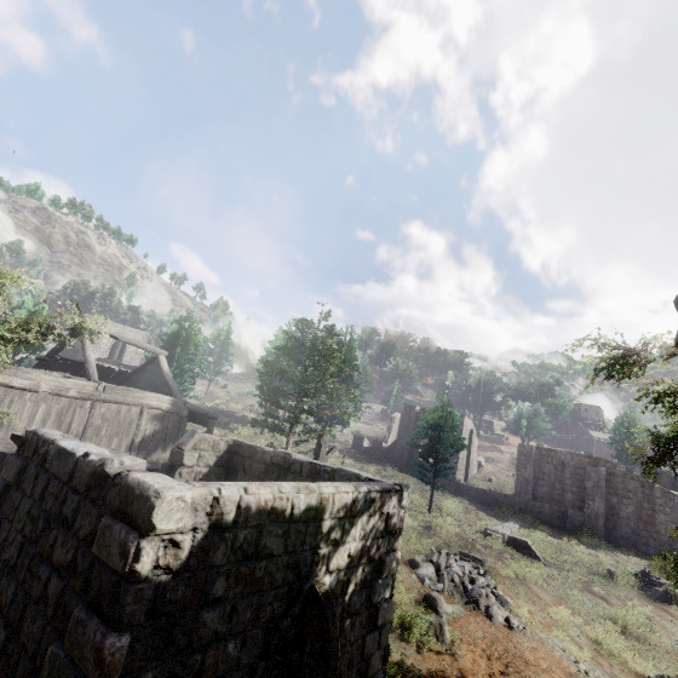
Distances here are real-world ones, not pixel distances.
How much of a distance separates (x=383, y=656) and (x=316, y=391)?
15261 millimetres

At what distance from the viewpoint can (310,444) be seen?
38.3m

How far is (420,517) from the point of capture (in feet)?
79.6

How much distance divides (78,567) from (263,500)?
2.07 m

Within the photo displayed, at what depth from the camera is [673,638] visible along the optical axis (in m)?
17.2

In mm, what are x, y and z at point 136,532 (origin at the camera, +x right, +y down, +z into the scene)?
(-2045, 1959, 4073)

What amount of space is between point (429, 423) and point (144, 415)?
17.1 meters

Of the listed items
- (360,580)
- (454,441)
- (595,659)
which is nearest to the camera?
(360,580)

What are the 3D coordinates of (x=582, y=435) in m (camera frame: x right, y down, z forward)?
(47.70, 18.90, 75.04)

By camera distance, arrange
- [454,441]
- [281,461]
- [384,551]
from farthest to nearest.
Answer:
1. [454,441]
2. [281,461]
3. [384,551]

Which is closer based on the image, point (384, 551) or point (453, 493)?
point (384, 551)

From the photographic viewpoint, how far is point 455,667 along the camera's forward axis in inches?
431

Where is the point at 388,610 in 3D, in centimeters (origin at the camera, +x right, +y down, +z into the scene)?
(99, 541, 791)

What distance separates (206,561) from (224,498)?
0.68m

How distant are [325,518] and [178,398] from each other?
61.0 ft

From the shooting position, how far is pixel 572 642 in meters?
14.6

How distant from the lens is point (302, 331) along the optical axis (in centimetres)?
2342

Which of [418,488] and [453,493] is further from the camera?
[453,493]

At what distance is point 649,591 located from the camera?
2135 cm

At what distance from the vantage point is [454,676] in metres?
10.6

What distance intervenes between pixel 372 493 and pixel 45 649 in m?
4.87

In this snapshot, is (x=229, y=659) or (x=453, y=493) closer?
(x=229, y=659)

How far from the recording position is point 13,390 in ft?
54.4
